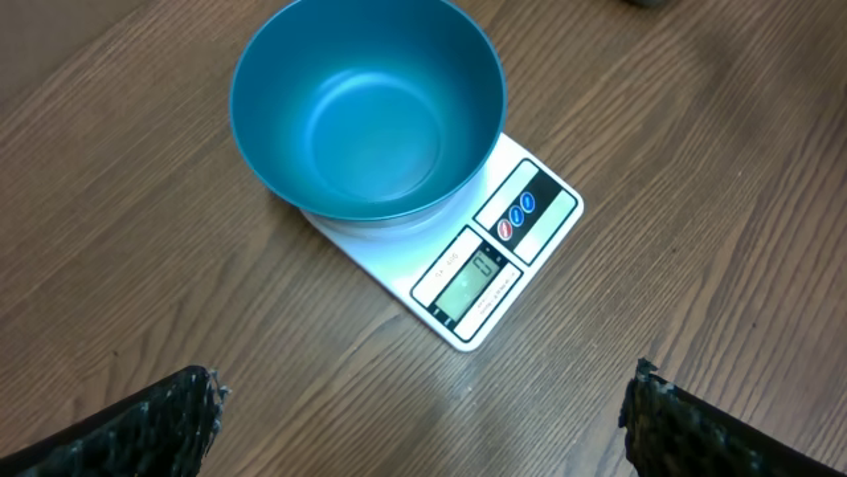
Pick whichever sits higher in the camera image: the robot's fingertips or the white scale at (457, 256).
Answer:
The white scale at (457, 256) is higher in the camera image.
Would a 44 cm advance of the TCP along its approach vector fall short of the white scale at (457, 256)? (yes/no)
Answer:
No.
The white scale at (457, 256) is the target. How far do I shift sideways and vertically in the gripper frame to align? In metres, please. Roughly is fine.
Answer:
Move 0.02 m right and 0.08 m down.
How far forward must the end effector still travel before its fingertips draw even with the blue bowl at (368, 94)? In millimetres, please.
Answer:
It's 269 mm.
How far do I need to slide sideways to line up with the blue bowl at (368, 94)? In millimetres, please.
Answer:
43 mm left.
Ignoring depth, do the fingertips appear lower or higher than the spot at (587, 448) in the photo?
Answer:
In the photo, the fingertips appear higher than the spot at (587, 448).
